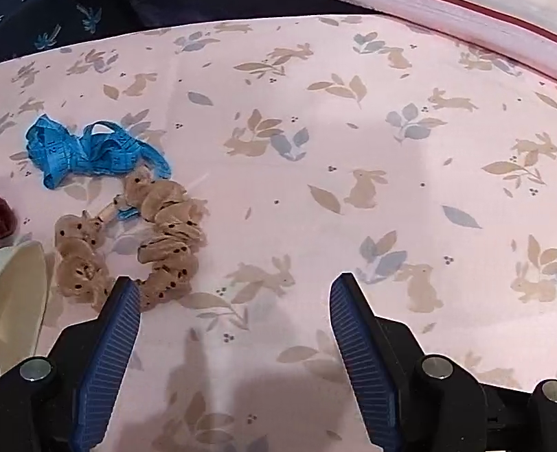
the point at (531, 143) compared to the point at (90, 79), nearer	point at (531, 143)
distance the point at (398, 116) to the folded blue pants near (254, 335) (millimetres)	No folded blue pants in view
the point at (430, 180) observed depth (millimetres)	204
tan scrunchie in view	Yes
sensor-to-ribbon distance (millimetres)	218
